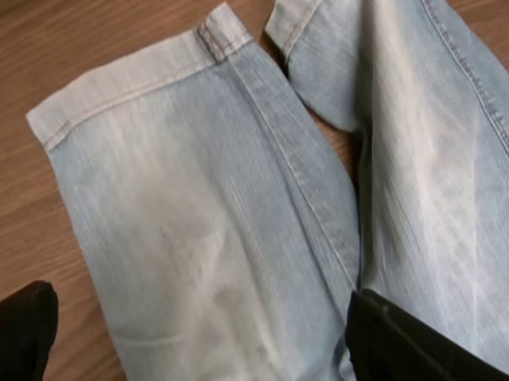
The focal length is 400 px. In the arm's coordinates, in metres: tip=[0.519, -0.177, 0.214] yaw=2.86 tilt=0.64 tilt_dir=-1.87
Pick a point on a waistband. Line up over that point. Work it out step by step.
Waistband: at (188, 52)
Spot straight below the gripper: (200, 256)
Error right in the image ≈ -0.012 m
Error up in the image ≈ 0.169 m
Image right, in the arm's axes = (cos(yaw), sin(yaw)) = (cos(2.86), sin(2.86)) = (-0.961, 0.278)
Image up, in the arm's axes = (-sin(yaw), cos(yaw)) = (-0.278, -0.961)
Move = error right * image right + error up * image up = -0.012 * (-0.961, 0.278) + 0.169 * (-0.278, -0.961) = (-0.035, -0.166) m
Target = tip + move = (0.519, -0.177) + (-0.035, -0.166) = (0.484, -0.343) m
Length of the move = sqrt((-0.035)^2 + (-0.166)^2) = 0.170 m
Lined up to begin with (within 0.02 m)? 0.170 >= 0.02, so no
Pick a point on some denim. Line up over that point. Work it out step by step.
Denim: at (232, 236)
Spot straight below the gripper: (200, 256)
Error right in the image ≈ 0.025 m
Error up in the image ≈ 0.017 m
Image right, in the arm's axes = (cos(yaw), sin(yaw)) = (cos(2.86), sin(2.86)) = (-0.961, 0.278)
Image up, in the arm's axes = (-sin(yaw), cos(yaw)) = (-0.278, -0.961)
Move = error right * image right + error up * image up = 0.025 * (-0.961, 0.278) + 0.017 * (-0.278, -0.961) = (-0.029, -0.009) m
Target = tip + move = (0.519, -0.177) + (-0.029, -0.009) = (0.490, -0.186) m
Length of the move = sqrt((-0.029)^2 + (-0.009)^2) = 0.030 m
Lined up to begin with (within 0.02 m)? 0.030 >= 0.02, so no
